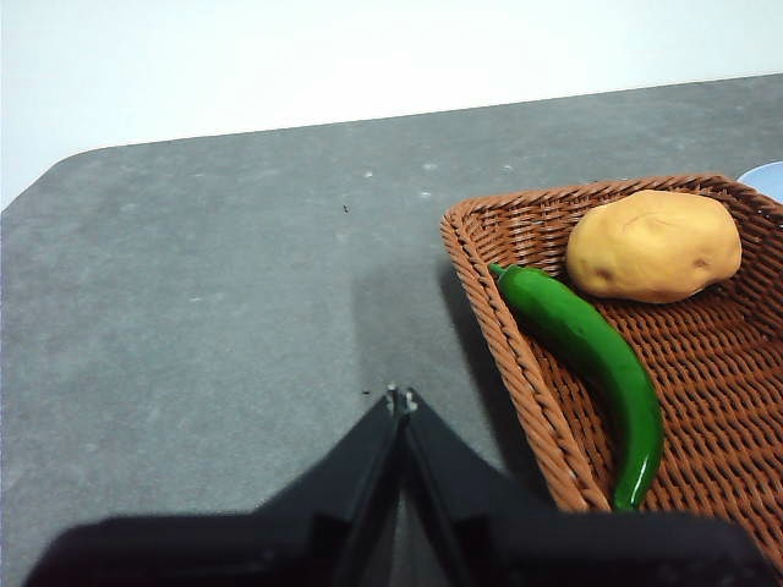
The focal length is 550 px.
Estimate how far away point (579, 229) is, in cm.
32.8
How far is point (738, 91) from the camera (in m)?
0.740
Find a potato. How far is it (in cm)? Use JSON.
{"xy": [651, 245], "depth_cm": 29.9}
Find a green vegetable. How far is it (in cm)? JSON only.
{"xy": [569, 327], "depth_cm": 27.7}
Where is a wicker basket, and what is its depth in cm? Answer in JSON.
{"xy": [711, 347], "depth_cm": 29.9}
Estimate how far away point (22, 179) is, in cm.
72.7
